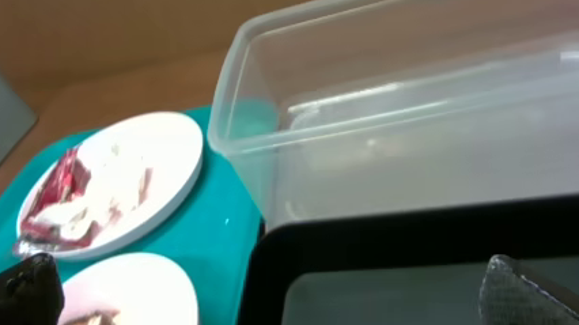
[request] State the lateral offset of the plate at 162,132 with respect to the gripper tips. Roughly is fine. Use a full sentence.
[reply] Laterally, the plate at 162,132 lies away from the gripper tips by 0.12 metres to the left.
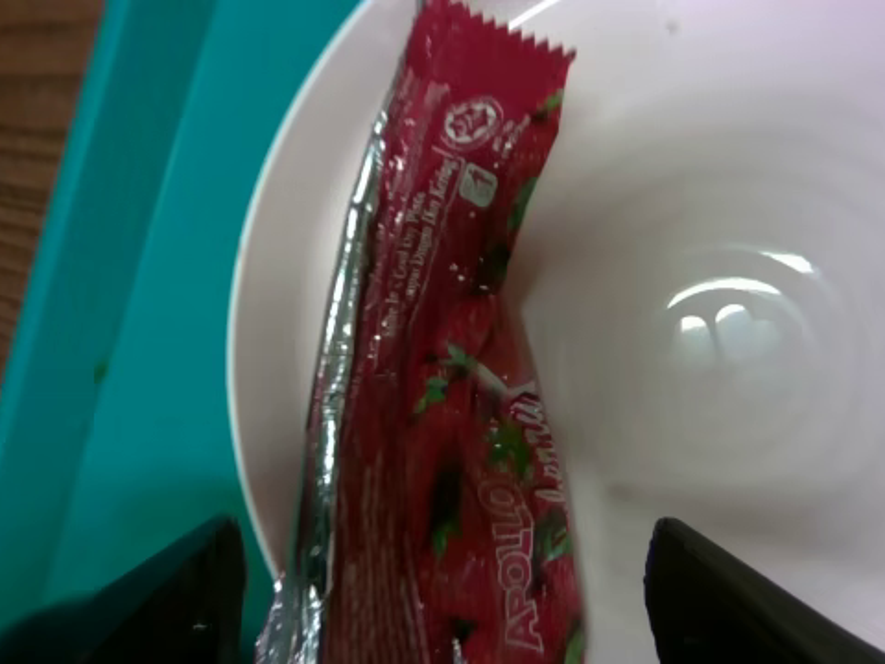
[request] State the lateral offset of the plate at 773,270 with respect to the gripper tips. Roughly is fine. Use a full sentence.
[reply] Laterally, the plate at 773,270 lies away from the gripper tips by 0.06 metres to the right.
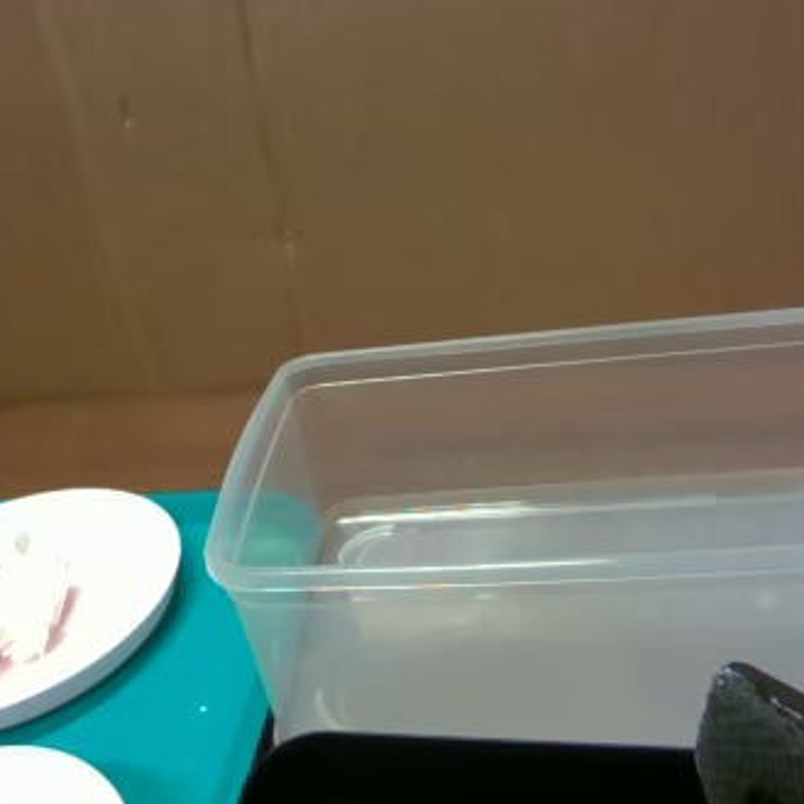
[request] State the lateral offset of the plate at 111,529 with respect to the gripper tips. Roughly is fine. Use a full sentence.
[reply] Laterally, the plate at 111,529 lies away from the gripper tips by 0.13 metres to the left.
